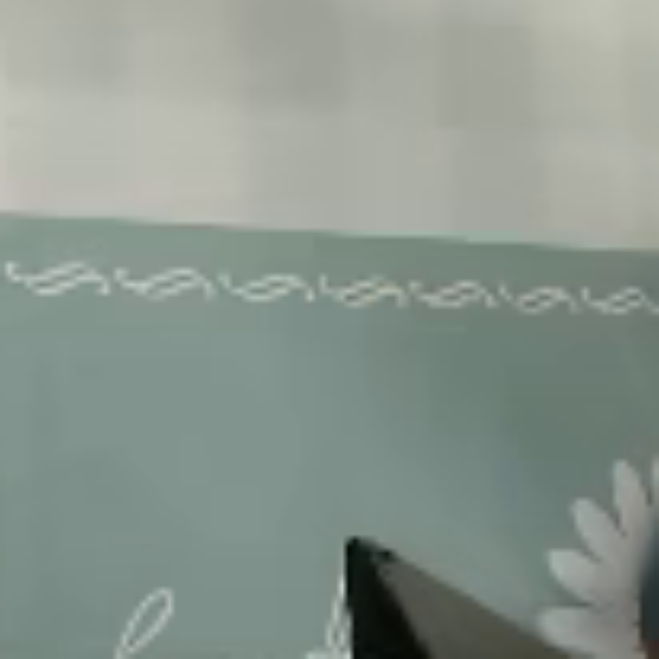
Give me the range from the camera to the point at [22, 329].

43.8 centimetres

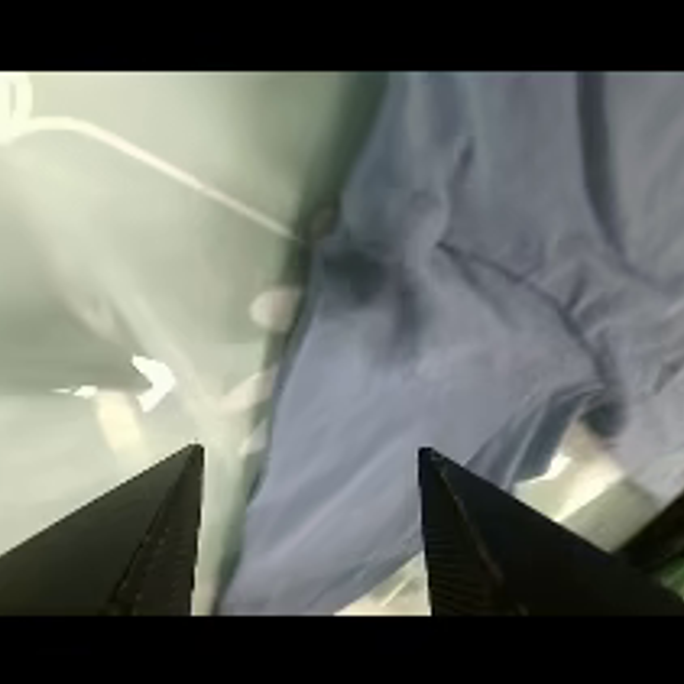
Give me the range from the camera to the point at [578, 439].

39.8 centimetres

